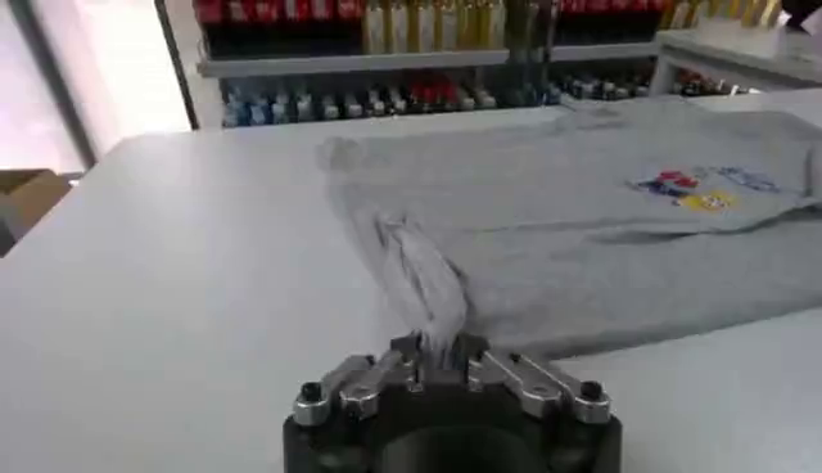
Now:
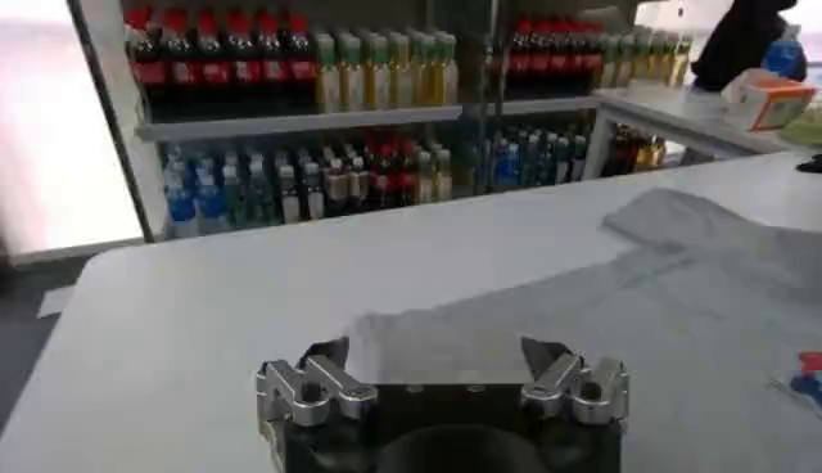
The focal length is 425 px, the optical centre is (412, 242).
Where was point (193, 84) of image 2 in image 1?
[247, 22]
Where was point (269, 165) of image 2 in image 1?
[316, 105]
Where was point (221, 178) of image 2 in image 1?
[271, 114]
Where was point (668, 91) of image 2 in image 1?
[741, 30]
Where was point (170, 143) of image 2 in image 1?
[229, 82]
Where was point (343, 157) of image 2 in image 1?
[387, 100]
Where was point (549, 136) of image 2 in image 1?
[605, 86]
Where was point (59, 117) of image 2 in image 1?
[144, 63]
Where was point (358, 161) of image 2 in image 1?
[401, 104]
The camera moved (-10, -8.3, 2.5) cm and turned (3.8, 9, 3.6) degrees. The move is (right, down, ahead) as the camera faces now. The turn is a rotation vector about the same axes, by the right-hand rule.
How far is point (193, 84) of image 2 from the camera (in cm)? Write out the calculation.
Same point in image 1: (247, 22)
Lens distortion: small
Corrected for the turn = (247, 22) rotated by (-3.8, -9, -3.6) degrees = (158, 54)
Parallax in x = 158 - 193 = -35 px
Pixels from centre = 158 - 412 = -254 px
Depth = (focal length * move right - pixels from centre * move ahead) / parallax = (425 * (-10) - (-254) * 2.5) / (-35) = (-4250 - (-635)) / (-35) = -3615 / (-35) = 103.3 cm
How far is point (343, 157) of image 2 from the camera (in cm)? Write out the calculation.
Same point in image 1: (387, 100)
Lens distortion: small
Corrected for the turn = (387, 100) rotated by (-3.8, -9, -3.6) degrees = (312, 132)
Parallax in x = 312 - 343 = -31 px
Pixels from centre = 312 - 412 = -100 px
Depth = (focal length * move right - pixels from centre * move ahead) / parallax = (425 * (-10) - (-100) * 2.5) / (-31) = (-4250 - (-250)) / (-31) = -4000 / (-31) = 129.0 cm
